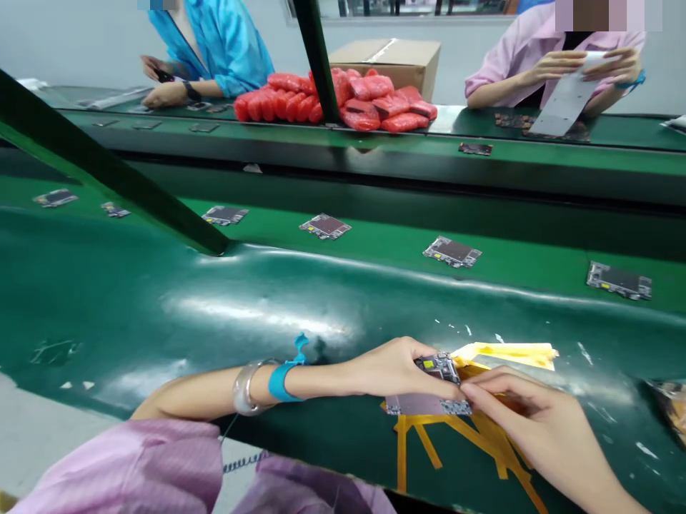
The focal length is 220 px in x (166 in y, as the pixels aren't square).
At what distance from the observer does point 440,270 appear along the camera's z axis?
1.226ft

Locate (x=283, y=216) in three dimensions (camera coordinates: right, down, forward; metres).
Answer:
(-0.130, -0.121, 0.533)

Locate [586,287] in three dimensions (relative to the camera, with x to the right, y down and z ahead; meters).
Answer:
(0.407, 0.068, 0.312)

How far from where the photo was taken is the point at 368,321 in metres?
0.346

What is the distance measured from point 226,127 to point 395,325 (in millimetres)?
1050

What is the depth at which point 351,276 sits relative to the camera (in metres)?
0.390

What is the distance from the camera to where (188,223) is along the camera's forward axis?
0.395m

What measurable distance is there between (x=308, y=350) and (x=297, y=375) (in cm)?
11.1

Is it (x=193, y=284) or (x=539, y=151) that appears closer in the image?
(x=193, y=284)

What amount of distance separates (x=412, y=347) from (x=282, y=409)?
199mm

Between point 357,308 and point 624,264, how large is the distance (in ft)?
1.632

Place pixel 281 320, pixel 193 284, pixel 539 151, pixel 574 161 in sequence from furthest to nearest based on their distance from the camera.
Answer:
pixel 539 151, pixel 574 161, pixel 193 284, pixel 281 320

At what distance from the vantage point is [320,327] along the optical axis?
1.172 feet

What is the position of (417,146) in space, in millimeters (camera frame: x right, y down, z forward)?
(225, -443, 640)

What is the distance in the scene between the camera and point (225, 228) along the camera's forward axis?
0.529 m

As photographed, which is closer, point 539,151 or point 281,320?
point 281,320

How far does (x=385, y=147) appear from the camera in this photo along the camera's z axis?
66.3cm

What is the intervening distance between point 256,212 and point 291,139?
0.440 meters

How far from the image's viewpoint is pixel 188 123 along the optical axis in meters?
0.920

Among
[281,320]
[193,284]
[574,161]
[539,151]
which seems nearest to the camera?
[281,320]

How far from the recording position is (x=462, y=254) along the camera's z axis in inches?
15.44

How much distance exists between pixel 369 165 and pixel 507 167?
36.6 centimetres
